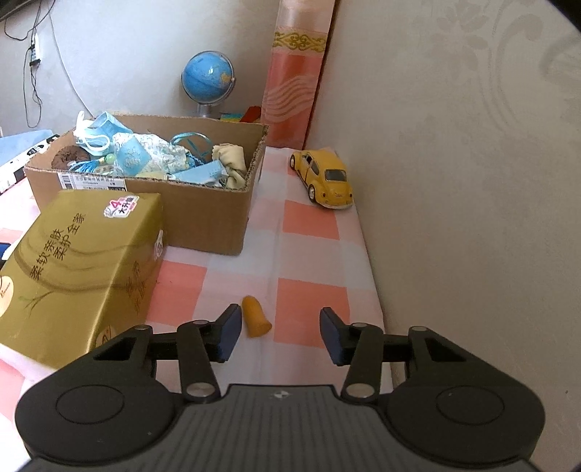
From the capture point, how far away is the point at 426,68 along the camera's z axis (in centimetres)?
16.1

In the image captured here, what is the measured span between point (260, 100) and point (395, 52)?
94.9cm

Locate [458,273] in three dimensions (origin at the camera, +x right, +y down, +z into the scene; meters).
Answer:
(0.098, 0.014, 0.128)

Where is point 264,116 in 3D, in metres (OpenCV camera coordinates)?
(-0.056, -0.386, 0.723)

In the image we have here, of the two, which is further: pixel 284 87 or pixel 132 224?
pixel 284 87

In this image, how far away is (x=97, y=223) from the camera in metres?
0.14

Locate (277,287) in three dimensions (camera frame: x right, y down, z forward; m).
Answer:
(-0.004, 0.029, 0.202)

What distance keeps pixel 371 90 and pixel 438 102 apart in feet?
0.53

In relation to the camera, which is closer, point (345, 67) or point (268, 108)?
point (345, 67)

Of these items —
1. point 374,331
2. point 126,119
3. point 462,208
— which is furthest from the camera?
point 126,119

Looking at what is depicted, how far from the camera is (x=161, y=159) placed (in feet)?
0.69

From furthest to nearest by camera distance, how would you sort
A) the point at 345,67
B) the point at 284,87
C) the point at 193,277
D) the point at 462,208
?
the point at 284,87 > the point at 345,67 > the point at 193,277 > the point at 462,208

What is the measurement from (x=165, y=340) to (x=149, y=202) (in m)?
0.11

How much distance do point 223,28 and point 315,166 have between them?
3.237 ft

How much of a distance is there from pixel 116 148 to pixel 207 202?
0.12m

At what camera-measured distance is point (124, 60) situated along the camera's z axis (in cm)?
83.6

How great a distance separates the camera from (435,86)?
0.15 m

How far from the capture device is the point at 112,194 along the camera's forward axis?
15.6 centimetres

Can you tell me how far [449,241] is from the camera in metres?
0.14

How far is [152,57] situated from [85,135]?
1.06m

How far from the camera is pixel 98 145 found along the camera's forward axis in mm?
195

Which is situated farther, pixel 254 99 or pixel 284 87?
pixel 254 99

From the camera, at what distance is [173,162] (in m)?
0.22
